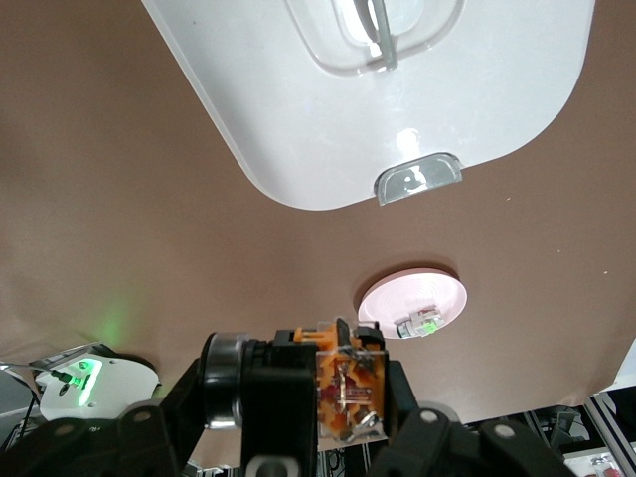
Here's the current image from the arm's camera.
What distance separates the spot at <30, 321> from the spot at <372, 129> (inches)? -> It comes to 25.5in.
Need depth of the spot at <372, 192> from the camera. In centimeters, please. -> The depth is 29.4cm.
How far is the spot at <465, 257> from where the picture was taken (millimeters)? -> 599mm.
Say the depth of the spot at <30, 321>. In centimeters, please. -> Its depth is about 61.3cm.
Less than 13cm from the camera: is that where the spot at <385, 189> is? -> No
